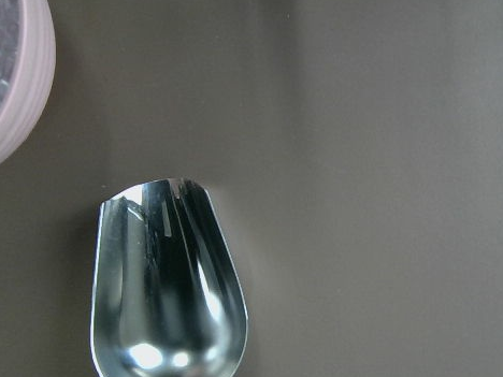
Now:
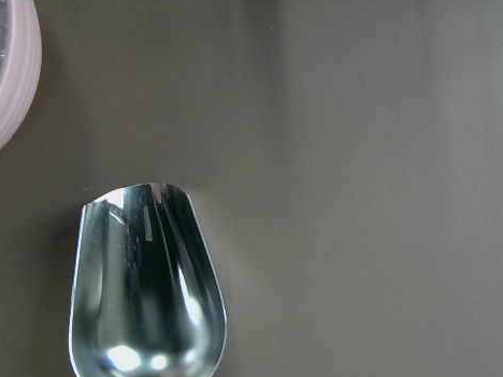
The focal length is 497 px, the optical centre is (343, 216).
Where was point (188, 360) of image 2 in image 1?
[210, 357]
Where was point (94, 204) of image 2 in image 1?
[112, 201]
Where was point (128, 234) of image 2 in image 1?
[147, 231]
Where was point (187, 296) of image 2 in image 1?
[207, 293]
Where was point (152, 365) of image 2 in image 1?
[173, 363]
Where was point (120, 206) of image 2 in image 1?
[139, 203]
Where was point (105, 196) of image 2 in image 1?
[124, 192]
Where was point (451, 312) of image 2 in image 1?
[478, 305]
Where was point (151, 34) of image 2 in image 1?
[164, 27]
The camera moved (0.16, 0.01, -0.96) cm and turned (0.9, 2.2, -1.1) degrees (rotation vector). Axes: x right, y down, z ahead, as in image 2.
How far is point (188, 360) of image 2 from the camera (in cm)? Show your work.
In image 1: (210, 357)
Lens distortion: small
Corrected for the turn = (210, 357) rotated by (-0.9, -2.2, 1.1) degrees = (186, 364)
Disparity in y = 364 - 360 = 4 px, too small to triangulate
Depth by eye ~ 32.8 cm
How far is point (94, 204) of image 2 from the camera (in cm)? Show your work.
In image 1: (112, 201)
Lens distortion: small
Corrected for the turn = (112, 201) rotated by (-0.9, -2.2, 1.1) degrees = (89, 204)
Disparity in x = 89 - 94 = -5 px, too small to triangulate
Depth by eye ~ 32.7 cm
